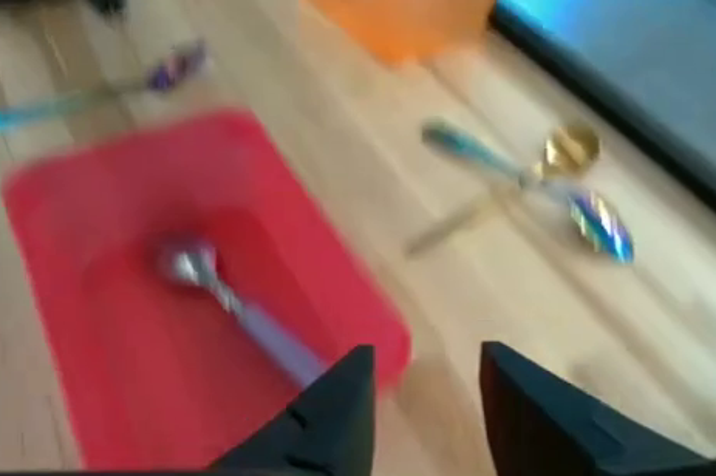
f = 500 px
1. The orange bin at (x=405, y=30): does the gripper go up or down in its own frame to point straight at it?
Up.
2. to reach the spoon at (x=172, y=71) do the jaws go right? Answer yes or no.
No.
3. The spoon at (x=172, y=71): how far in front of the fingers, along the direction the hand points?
32.0 cm.
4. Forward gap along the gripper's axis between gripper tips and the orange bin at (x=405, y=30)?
34.7 cm.
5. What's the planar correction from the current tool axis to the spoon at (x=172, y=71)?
17.3 cm left, 7.0 cm up.
